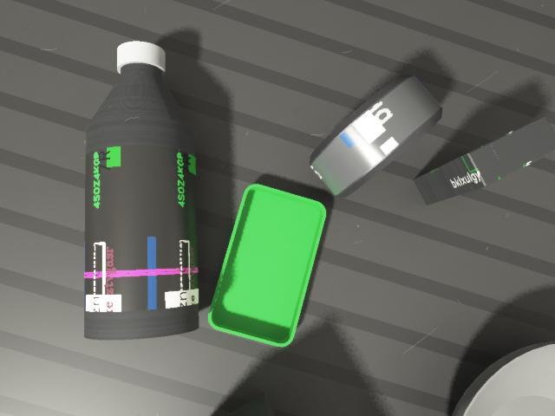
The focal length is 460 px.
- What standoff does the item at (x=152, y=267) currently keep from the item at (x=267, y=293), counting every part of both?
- 0.8 cm
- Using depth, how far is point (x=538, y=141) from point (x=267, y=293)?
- 19.2 cm
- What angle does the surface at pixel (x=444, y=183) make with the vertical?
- 0 deg
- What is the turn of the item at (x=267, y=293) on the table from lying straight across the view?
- 74 deg
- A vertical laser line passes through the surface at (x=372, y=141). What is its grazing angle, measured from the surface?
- 63 deg
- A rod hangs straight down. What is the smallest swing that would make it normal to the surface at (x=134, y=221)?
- 5 deg
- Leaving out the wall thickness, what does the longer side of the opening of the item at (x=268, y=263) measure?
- 9.6 cm
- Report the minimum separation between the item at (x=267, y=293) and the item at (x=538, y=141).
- 7.3 cm
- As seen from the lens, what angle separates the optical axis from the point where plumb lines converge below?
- 9 deg
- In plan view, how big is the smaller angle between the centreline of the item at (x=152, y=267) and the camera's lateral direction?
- 87 deg
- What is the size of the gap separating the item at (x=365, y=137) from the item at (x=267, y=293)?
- 1.2 cm
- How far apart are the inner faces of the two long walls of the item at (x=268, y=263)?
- 5.4 cm
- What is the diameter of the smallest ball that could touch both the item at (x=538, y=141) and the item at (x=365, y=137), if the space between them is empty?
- 2.4 cm
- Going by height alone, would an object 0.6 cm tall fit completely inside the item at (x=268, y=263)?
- yes
